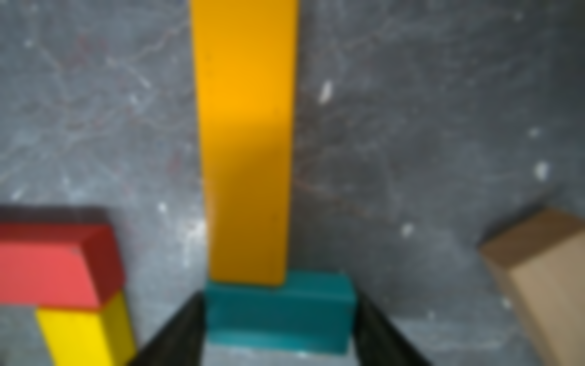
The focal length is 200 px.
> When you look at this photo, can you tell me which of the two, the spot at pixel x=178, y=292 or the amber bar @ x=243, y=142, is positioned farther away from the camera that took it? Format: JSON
{"estimate": "spot at pixel x=178, y=292"}
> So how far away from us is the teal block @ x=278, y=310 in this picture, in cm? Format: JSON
{"estimate_cm": 8.1}
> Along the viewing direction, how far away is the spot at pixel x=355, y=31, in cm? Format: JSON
{"estimate_cm": 6.7}
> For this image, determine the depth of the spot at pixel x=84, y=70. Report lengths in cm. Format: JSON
{"estimate_cm": 7.5}
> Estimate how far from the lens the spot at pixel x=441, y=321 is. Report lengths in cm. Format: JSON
{"estimate_cm": 9.7}
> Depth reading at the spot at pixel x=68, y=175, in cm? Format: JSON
{"estimate_cm": 8.7}
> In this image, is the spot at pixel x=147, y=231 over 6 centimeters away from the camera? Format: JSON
{"estimate": true}
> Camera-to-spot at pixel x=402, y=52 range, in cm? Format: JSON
{"estimate_cm": 6.8}
